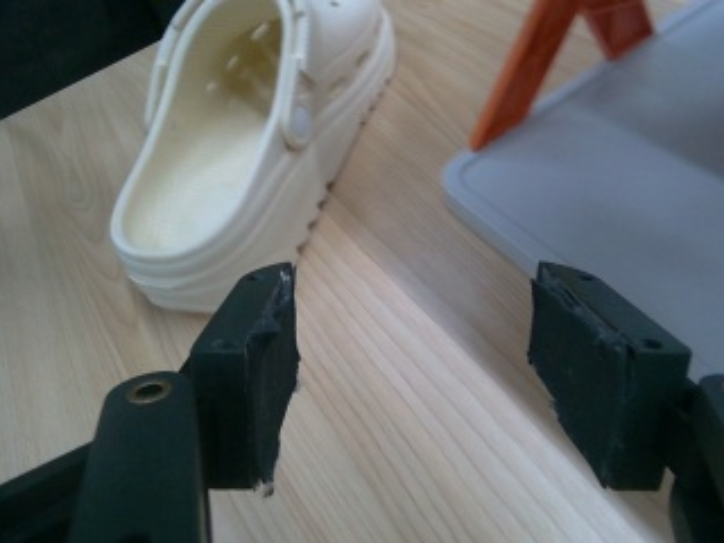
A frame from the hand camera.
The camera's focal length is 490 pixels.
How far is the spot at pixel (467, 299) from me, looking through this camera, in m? 0.228 meters or so.
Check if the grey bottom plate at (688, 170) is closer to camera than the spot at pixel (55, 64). yes
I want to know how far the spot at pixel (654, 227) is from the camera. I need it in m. Close to 0.220 meters.
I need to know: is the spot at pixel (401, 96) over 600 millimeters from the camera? no
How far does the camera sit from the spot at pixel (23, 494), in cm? 6.0 centimeters or so.
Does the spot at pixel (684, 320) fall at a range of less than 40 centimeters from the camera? yes
